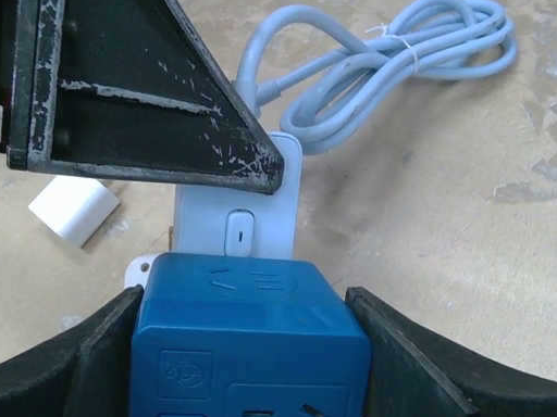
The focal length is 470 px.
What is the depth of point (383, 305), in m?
0.125
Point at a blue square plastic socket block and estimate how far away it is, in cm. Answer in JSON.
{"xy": [250, 349], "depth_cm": 10.9}
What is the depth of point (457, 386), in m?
0.072
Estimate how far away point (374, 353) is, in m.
0.114
